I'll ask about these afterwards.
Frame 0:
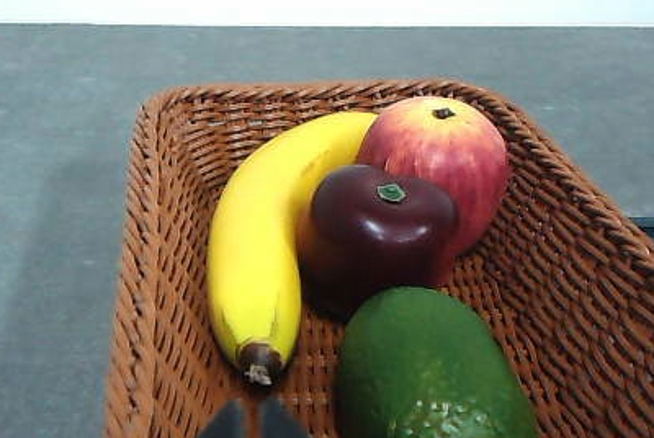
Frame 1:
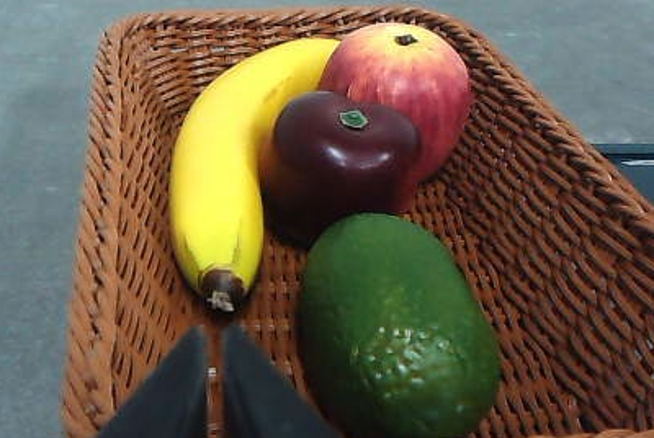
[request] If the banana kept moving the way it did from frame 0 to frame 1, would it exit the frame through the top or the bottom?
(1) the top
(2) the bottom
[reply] (1) the top
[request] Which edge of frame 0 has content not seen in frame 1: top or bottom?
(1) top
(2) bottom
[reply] (1) top
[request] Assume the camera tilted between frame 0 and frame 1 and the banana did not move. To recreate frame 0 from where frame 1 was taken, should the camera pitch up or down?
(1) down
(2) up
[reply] (2) up
